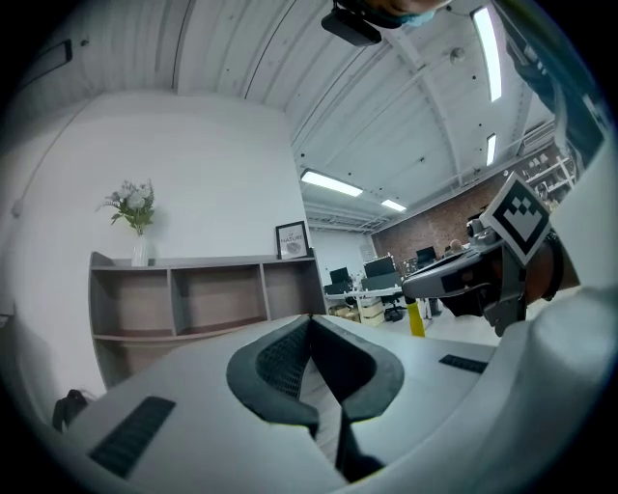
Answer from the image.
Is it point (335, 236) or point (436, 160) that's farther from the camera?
Point (335, 236).

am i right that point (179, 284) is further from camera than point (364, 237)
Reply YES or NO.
NO.

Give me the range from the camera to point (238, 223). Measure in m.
0.66 meters.

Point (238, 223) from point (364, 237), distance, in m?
5.50 meters.

